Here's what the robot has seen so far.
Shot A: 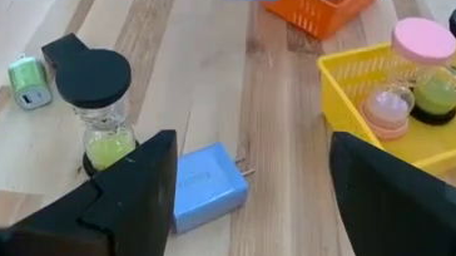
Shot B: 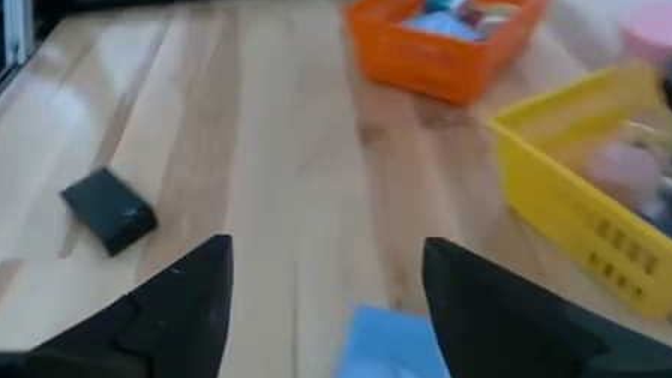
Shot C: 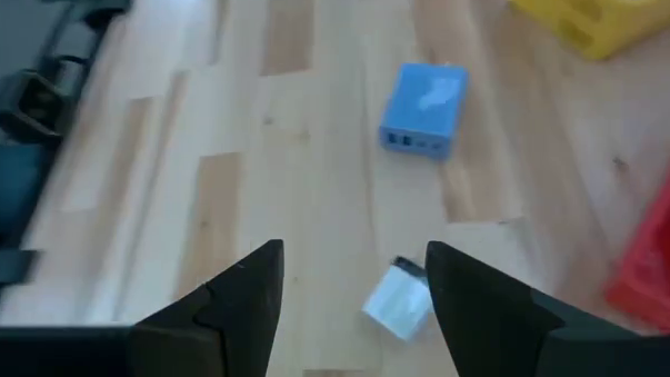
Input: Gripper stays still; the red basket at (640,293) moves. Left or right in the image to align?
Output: left
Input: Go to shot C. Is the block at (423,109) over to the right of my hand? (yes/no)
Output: yes
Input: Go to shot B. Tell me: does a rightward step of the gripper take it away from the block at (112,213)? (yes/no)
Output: yes
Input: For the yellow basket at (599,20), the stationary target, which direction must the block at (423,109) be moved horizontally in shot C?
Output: right
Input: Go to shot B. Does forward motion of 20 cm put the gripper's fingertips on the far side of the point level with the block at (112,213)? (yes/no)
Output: yes
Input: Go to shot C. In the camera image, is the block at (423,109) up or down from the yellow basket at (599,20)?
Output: down
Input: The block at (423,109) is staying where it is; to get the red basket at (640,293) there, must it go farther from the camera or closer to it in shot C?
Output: farther
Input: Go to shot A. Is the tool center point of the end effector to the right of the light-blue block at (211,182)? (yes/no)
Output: yes
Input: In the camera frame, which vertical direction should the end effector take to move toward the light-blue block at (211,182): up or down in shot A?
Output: down
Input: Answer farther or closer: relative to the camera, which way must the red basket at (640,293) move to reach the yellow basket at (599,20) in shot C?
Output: farther
